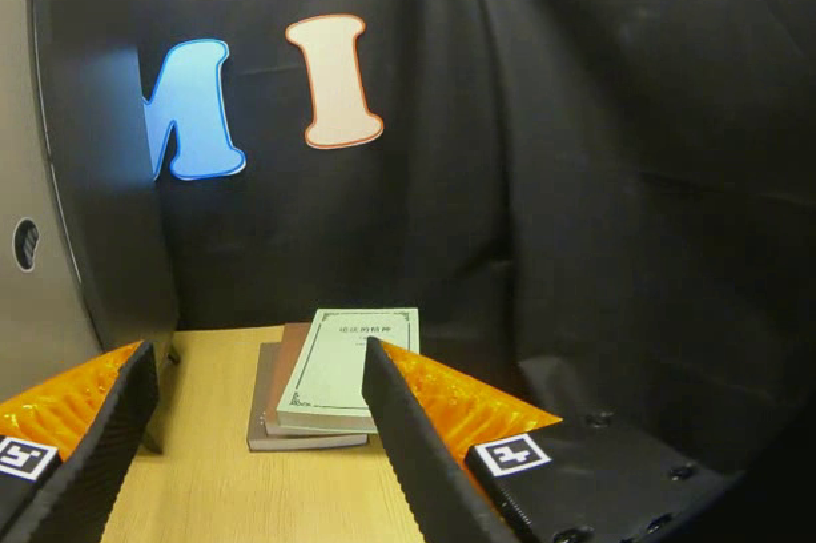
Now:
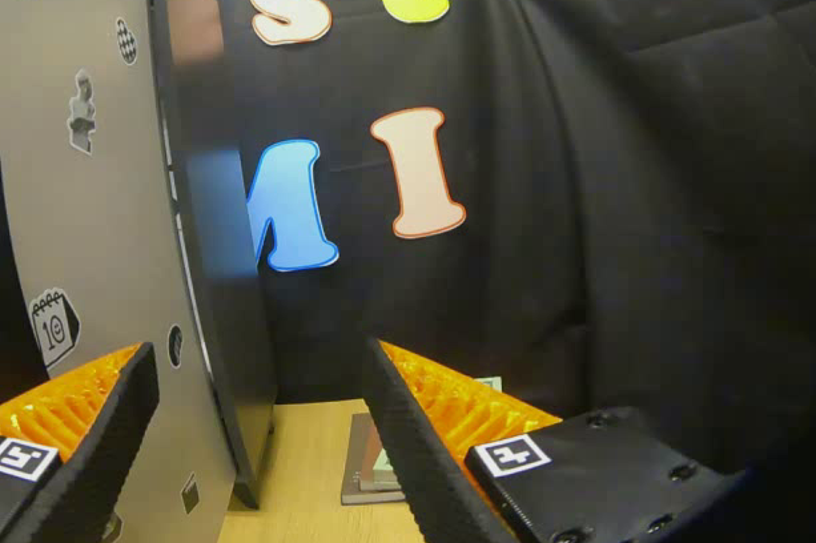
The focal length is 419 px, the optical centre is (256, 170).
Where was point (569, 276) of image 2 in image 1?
[493, 203]
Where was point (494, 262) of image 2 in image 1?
[413, 183]
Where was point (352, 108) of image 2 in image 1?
[266, 11]
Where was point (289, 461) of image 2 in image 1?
[194, 397]
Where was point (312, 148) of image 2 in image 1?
[221, 48]
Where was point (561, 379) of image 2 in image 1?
[484, 320]
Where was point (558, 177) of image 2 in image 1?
[485, 98]
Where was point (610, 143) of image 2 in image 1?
[544, 67]
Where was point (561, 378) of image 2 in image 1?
[484, 318]
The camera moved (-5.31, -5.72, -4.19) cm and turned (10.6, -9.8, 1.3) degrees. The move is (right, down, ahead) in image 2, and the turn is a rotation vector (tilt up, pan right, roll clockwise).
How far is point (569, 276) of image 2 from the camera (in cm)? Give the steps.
Match in image 1: (493, 203)
Lens distortion: too large to triangulate
Estimated depth ≈ 64.4 cm
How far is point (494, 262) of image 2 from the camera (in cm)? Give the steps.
Match in image 1: (413, 183)
Lens distortion: too large to triangulate
Estimated depth ≈ 74.5 cm
